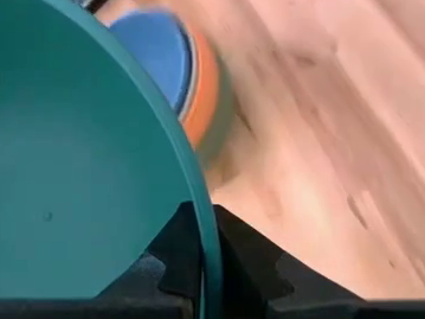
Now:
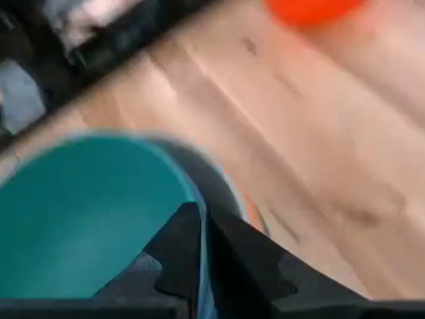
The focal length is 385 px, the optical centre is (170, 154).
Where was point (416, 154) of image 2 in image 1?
[353, 11]
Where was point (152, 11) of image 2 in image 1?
out of view
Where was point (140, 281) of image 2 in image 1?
on the gripper
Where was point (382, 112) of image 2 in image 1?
out of view
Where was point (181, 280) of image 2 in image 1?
on the gripper
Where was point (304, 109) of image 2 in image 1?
out of view
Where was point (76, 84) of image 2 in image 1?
out of view
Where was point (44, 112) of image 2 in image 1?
out of view
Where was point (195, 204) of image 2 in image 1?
on the gripper
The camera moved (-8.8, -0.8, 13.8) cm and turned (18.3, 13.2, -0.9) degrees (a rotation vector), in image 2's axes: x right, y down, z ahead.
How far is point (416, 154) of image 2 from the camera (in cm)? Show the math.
Same point in image 1: (353, 11)
Lens distortion: small
Without the rotation = (353, 11) rotated by (-18.3, -13.2, 0.9) degrees = (247, 148)
Disparity in x = 247 − 416 = -169 px
Pixels from centre = 247 − 170 = 77 px
Depth = (focal length × move right − pixels from centre × move ahead) / disparity = (385 × (-8.8) − 77 × 13.8) / (-169) = (-3388 − 1062.6) / (-169) = -4450.6 / (-169) = 26.3 cm
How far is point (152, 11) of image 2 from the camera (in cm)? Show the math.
Same point in image 1: out of view, so can't triangulate
Depth ≈ 42.9 cm
